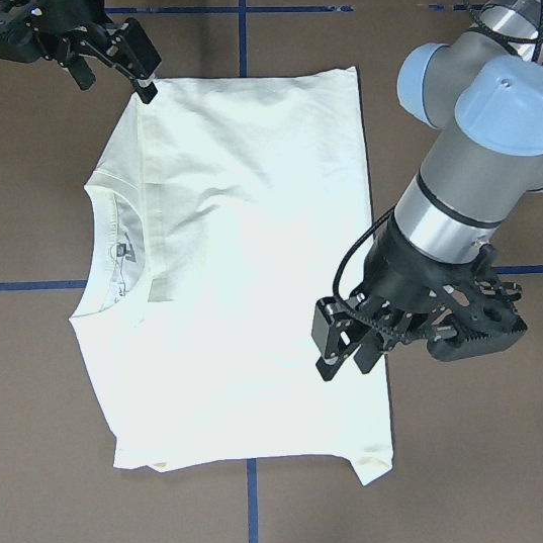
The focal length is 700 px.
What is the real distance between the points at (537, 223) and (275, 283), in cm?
34.1
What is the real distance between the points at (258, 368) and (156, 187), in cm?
26.0
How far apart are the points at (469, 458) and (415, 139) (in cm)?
39.7
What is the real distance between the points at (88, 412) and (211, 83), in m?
0.435
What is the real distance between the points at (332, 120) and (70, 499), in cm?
53.2
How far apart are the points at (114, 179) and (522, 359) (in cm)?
53.5
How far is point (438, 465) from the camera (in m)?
0.753
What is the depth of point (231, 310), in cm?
81.1
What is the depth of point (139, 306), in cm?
80.8
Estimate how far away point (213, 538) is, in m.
0.720
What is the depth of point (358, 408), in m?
0.750
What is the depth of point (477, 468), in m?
0.755
